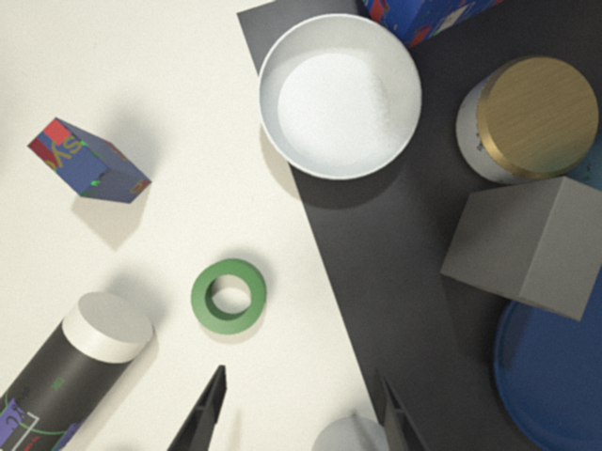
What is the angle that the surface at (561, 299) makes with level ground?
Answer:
Approx. 0°.
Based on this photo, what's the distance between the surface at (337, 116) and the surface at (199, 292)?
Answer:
Approx. 16.1 cm.
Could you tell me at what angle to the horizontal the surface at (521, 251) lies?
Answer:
Approx. 90°.
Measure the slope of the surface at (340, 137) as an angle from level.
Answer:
Approx. 0°.
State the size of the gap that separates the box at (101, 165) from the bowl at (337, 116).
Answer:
Approx. 9.1 cm.
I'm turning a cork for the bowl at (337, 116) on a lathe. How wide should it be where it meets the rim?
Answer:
Approx. 10.7 cm.
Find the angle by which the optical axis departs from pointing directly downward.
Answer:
Approx. 2°.
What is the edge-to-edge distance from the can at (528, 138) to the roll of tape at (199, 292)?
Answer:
Approx. 17.8 cm.
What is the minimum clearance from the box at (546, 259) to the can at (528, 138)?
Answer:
Approx. 1.4 cm.
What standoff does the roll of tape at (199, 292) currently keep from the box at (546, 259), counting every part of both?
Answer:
Approx. 13.3 cm.
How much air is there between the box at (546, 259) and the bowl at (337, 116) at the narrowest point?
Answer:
Approx. 6.8 cm.
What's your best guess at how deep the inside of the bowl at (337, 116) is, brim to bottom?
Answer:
Approx. 2.5 cm.
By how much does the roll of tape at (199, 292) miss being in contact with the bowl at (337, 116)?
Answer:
Approx. 7.6 cm.
